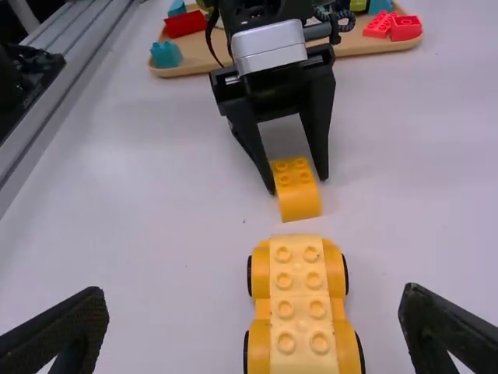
The three-part move needed to put the fingertips on the tan tray @ (198, 61) is 7.7 cm to the left, 4.8 cm up and 40.3 cm forward.
Along the tool axis, the block @ (299, 202) sits beyond the tool tip by 13.8 cm.
The side of the gripper that the block @ (299, 202) is on is the right.
